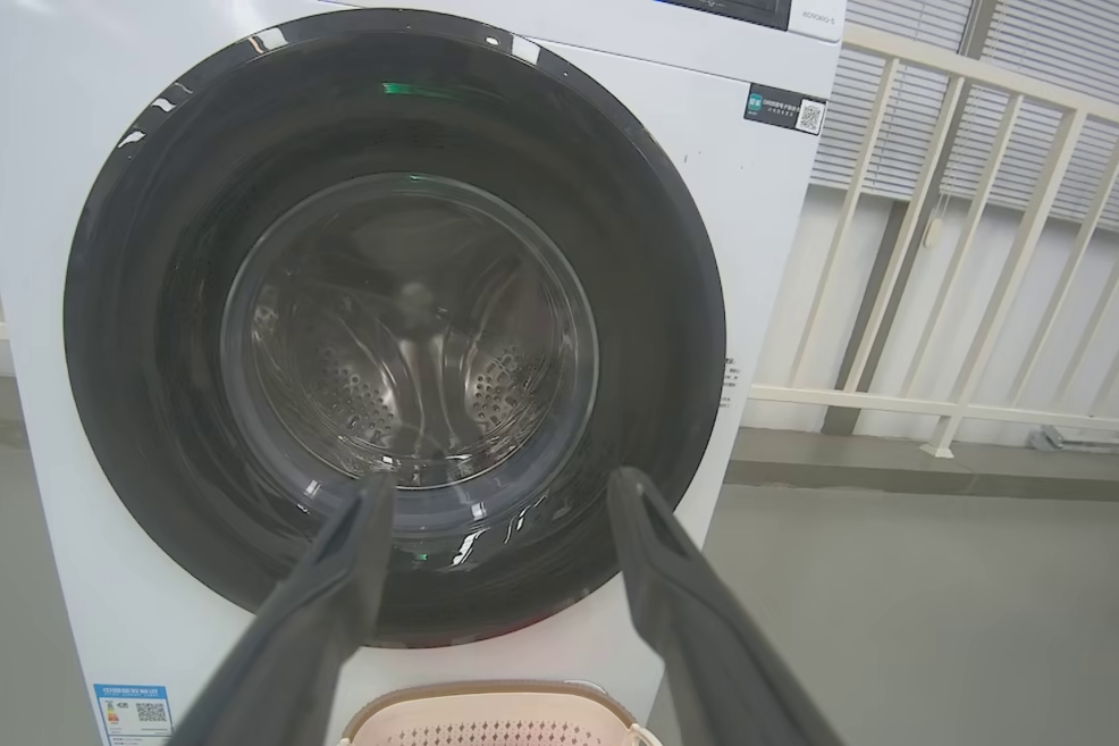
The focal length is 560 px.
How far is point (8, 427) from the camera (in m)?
1.074
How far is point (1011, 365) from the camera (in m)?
1.475
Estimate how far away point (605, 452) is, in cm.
46.4
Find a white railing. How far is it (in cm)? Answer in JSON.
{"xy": [900, 52], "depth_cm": 114.2}
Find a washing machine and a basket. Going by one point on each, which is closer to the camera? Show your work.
Washing machine: at (390, 234), depth ≈ 41.7 cm
Basket: at (557, 722), depth ≈ 56.1 cm
Compare the depths: 41.7 < 56.1
Closer: washing machine
